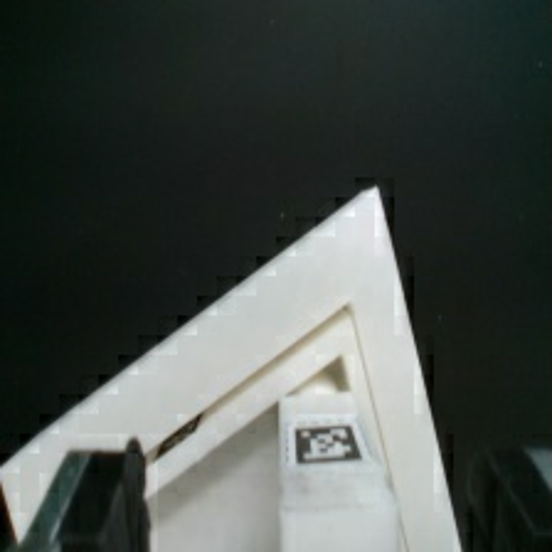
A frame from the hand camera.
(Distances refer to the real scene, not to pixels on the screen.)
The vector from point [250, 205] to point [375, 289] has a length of 64 millimetres.
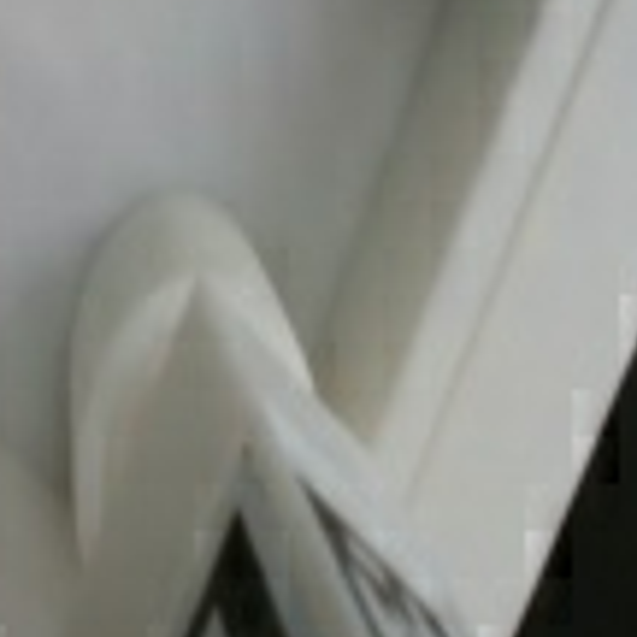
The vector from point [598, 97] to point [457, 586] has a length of 42 millimetres.
